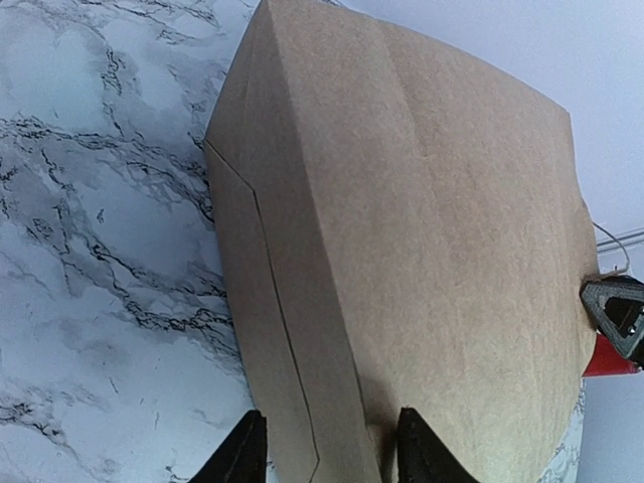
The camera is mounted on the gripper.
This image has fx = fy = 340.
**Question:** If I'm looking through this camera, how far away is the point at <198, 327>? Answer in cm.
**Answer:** about 18.1 cm

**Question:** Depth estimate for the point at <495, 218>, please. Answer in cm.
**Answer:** about 15.2 cm

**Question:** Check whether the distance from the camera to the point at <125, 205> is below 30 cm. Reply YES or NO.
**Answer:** YES

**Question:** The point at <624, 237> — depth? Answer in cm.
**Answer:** about 68.0 cm

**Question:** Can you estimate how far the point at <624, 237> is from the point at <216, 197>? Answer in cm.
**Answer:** about 99.8 cm

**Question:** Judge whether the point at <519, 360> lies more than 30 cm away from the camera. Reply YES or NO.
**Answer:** NO

